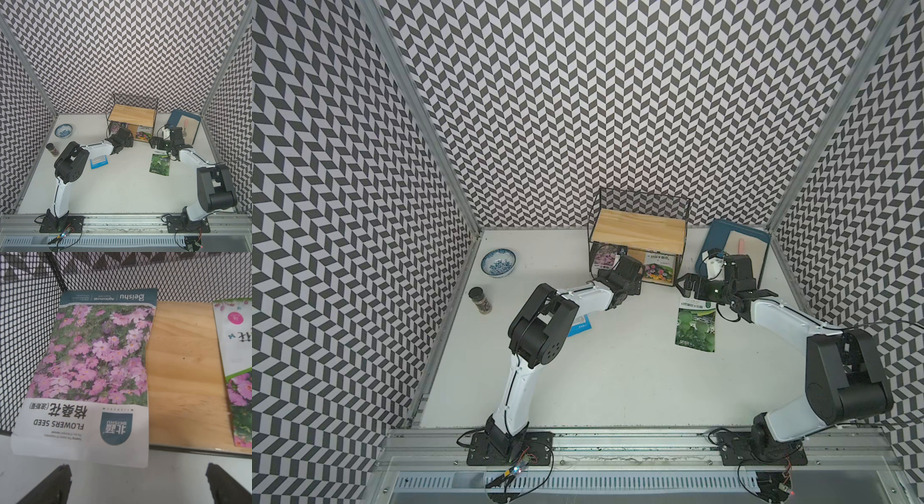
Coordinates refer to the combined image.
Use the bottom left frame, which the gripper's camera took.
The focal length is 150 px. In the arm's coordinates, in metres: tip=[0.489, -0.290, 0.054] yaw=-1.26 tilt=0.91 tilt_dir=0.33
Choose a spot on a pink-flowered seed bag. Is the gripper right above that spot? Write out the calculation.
Pink-flowered seed bag: pixel (91, 371)
Spot straight below the gripper: (130, 464)
Error right in the picture ≈ -0.040 m
Error up in the picture ≈ 0.079 m
Picture right, in the arm's axes = (cos(yaw), sin(yaw)) = (cos(-1.26), sin(-1.26)) = (0.306, -0.952)
Picture up, in the arm's axes = (-sin(yaw), cos(yaw)) = (0.952, 0.306)
Move = error right × picture right + error up × picture up = -0.040 × (0.306, -0.952) + 0.079 × (0.952, 0.306) = (0.063, 0.062) m
Goal = tip + move = (0.489, -0.290) + (0.063, 0.062) = (0.552, -0.228) m
Length of the move = √(0.063² + 0.062²) = 0.088 m
Lined up (within 0.02 m)? 0.088 ≥ 0.02, so no
